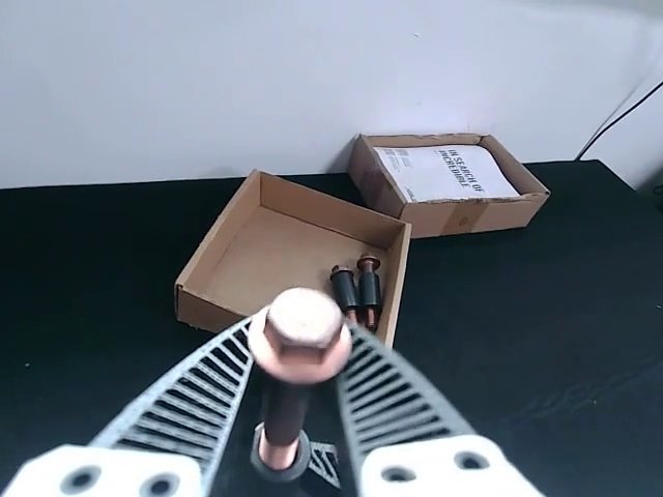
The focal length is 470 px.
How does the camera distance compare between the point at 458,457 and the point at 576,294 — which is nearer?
the point at 458,457

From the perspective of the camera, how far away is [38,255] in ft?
1.179

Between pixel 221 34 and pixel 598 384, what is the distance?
1.413 feet

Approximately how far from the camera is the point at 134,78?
14.75 inches

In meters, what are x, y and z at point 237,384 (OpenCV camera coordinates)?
(-0.017, 0.029, 0.095)

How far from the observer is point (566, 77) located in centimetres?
56.8

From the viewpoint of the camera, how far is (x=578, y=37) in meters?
0.525

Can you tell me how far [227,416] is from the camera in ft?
0.289

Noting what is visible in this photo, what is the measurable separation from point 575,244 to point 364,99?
304mm

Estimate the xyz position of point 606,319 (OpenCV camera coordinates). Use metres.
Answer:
(0.283, 0.077, 0.471)

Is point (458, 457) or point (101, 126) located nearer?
point (458, 457)

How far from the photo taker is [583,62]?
0.560 m

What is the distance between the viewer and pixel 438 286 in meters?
0.446

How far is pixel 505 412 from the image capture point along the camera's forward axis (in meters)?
0.364

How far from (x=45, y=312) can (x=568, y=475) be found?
1.277 ft

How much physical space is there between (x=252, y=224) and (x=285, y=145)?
102 mm

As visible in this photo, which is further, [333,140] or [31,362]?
[333,140]
